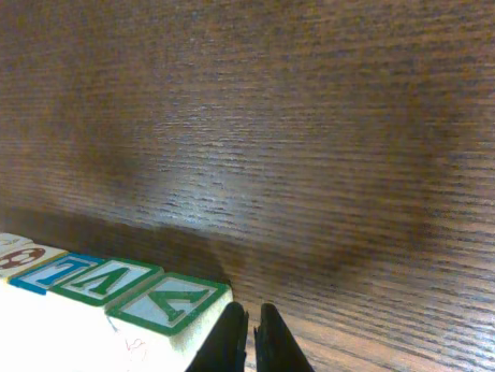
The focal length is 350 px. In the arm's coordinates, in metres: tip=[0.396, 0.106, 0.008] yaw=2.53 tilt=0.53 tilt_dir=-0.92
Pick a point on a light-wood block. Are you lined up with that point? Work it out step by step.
Light-wood block: at (162, 320)
Spot straight below the gripper: (273, 293)
Error right in the image ≈ -0.023 m
Error up in the image ≈ -0.002 m
Image right, in the arm's axes = (cos(yaw), sin(yaw)) = (cos(2.53), sin(2.53)) = (-0.819, 0.574)
Image up, in the arm's axes = (-sin(yaw), cos(yaw)) = (-0.574, -0.819)
Move = error right * image right + error up * image up = -0.023 * (-0.819, 0.574) + (-0.002) * (-0.574, -0.819) = (0.020, -0.012) m
New position = tip + move = (0.396, 0.106) + (0.020, -0.012) = (0.416, 0.094) m
Distance to move = sqrt(0.020^2 + (-0.012)^2) = 0.023 m
Lined up (within 0.02 m)? 0.023 >= 0.02, so no
